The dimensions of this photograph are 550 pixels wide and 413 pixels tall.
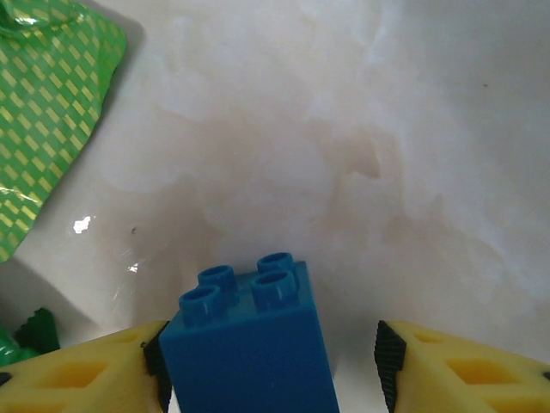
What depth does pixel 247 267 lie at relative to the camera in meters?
0.096

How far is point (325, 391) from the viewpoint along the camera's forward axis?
0.220 ft

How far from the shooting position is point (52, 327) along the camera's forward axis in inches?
3.83

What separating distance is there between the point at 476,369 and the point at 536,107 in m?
0.069

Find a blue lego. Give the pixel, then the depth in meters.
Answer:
[245, 344], 0.066 meters

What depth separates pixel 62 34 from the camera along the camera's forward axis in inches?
3.27

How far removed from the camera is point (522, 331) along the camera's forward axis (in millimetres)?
96

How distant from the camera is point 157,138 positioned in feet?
0.303

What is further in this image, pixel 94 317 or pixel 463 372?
pixel 94 317

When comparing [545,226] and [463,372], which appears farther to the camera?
[545,226]

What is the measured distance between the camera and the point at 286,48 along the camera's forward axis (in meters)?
0.088

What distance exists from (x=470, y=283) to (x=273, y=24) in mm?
89

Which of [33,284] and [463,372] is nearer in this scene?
[463,372]

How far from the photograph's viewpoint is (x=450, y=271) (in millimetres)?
95

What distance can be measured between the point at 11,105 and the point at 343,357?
0.111m

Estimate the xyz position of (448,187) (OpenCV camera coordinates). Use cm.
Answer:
(4.7, -0.6, 9.2)

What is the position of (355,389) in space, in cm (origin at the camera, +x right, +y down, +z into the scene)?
(2.4, 5.3, 10.0)

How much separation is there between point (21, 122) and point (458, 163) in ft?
0.373
